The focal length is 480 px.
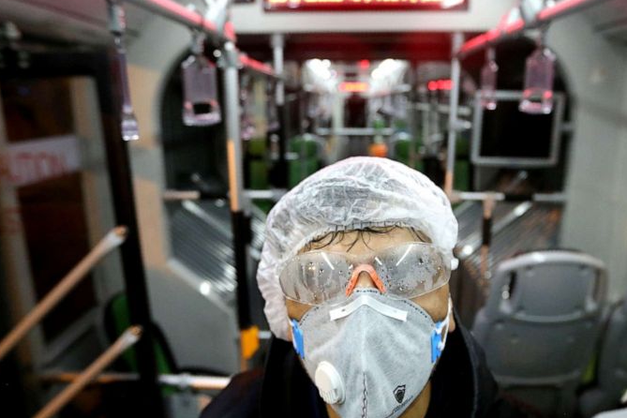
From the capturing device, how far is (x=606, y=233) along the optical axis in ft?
12.8

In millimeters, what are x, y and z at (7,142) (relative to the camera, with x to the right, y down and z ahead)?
(-1673, -356, 2843)

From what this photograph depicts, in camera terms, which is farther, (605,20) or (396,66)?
(396,66)

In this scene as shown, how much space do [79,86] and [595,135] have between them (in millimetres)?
3874

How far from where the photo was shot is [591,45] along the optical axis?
3.55 meters

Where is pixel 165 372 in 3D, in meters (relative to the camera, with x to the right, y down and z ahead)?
(-1.12, 1.26, 3.72)

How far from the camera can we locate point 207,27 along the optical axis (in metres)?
1.92

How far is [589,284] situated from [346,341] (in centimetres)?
206

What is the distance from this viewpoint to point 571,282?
2.43 meters

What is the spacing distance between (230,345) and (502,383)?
241 centimetres

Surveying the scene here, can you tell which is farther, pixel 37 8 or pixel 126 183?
pixel 37 8

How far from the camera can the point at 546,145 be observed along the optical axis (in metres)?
3.82

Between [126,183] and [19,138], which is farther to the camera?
[19,138]

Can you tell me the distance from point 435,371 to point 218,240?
3.78 m

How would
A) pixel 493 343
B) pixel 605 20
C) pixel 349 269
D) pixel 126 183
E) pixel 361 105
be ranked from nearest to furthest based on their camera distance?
pixel 349 269
pixel 126 183
pixel 493 343
pixel 605 20
pixel 361 105

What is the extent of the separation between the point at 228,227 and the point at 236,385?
3494mm

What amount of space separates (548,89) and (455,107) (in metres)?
1.41

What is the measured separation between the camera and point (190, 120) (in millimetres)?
1983

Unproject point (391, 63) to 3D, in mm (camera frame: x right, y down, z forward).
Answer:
(913, -1673, 5537)

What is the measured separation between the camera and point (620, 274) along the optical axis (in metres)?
3.92

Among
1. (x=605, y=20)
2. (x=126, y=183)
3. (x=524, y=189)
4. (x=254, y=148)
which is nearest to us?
(x=126, y=183)

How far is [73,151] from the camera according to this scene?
3381mm

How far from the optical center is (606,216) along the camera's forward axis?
152 inches
